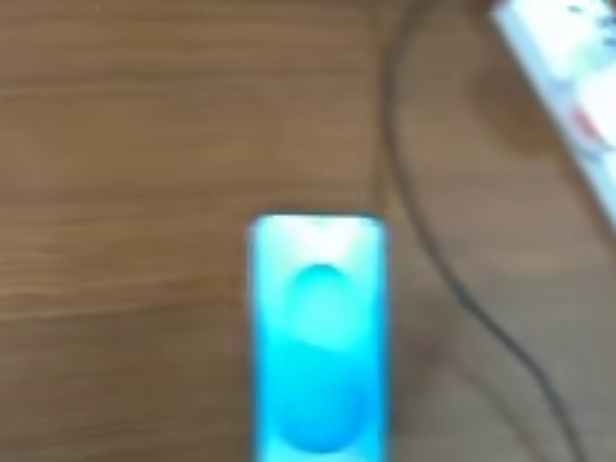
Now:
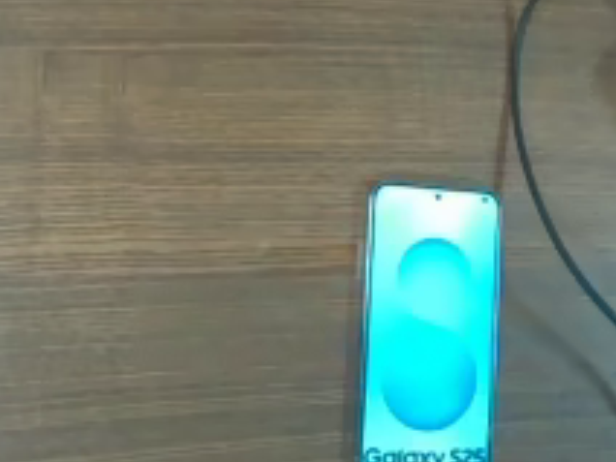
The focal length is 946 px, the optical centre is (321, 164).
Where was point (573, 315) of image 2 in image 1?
[459, 328]
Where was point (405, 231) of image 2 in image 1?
[289, 258]
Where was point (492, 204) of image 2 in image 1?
[373, 227]
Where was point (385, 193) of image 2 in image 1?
[267, 222]
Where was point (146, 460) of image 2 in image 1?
out of view
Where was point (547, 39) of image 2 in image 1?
[417, 63]
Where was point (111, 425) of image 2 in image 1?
out of view
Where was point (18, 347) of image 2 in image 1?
out of view
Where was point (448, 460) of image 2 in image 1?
out of view
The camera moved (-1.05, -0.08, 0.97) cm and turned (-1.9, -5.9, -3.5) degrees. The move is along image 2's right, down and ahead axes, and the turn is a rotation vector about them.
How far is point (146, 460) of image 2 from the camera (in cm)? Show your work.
In image 1: out of view, so can't triangulate
Estimated depth ≈ 43.0 cm
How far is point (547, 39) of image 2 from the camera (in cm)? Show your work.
In image 1: (417, 63)
Lens distortion: small
Without the rotation = (417, 63) rotated by (1.9, 5.9, 3.5) degrees = (524, 38)
Shift in x = 524 − 547 = -23 px
Pixels from centre = 524 − 321 = 203 px
Depth = (focal length × move right − pixels from centre × move ahead) ÷ shift = (946 × (-1.05) − 203 × 0.97) ÷ (-23) = (-993.3 − 196.91) ÷ (-23) = -1190.21 ÷ (-23) = 51.7 cm
